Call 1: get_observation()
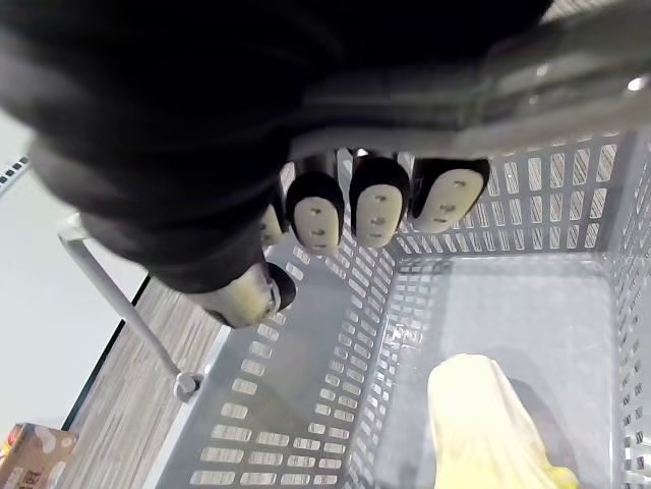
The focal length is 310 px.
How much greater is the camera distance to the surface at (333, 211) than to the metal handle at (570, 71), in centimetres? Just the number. 4.9
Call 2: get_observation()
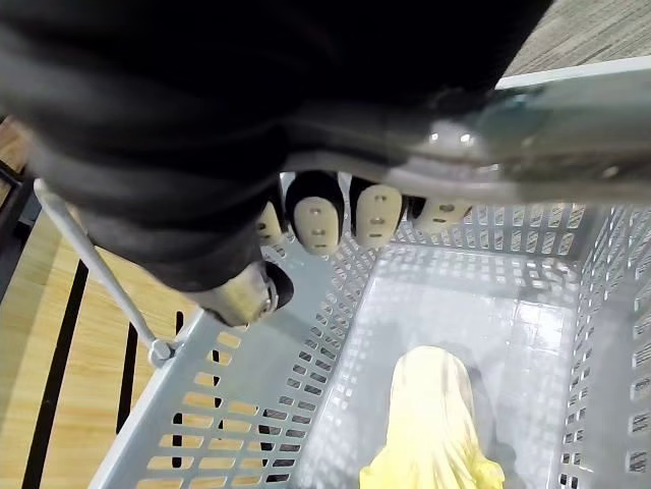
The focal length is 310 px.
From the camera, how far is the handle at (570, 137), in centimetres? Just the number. 5.1
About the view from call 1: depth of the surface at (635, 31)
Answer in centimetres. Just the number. 4.0
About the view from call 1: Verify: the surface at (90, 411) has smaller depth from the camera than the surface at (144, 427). no
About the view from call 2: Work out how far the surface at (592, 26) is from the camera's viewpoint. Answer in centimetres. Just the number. 63.3
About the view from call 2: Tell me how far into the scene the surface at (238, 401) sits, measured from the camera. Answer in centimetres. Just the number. 21.9
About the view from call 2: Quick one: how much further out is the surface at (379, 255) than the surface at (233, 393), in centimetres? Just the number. 14.2
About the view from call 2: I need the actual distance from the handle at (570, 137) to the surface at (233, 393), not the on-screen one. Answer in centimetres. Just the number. 22.4
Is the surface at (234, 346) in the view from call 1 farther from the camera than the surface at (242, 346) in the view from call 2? no
